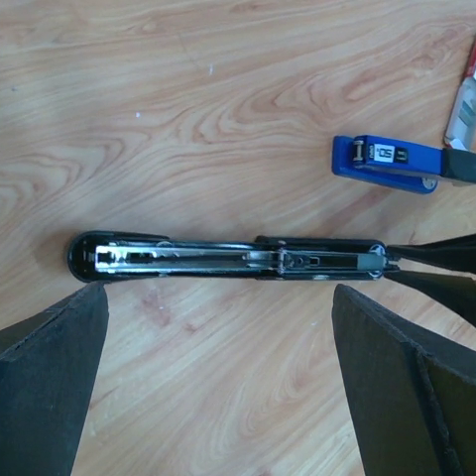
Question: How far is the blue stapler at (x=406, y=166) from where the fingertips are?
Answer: The blue stapler at (x=406, y=166) is 259 millimeters away.

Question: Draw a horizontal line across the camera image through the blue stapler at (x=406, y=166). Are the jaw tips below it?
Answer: Yes.

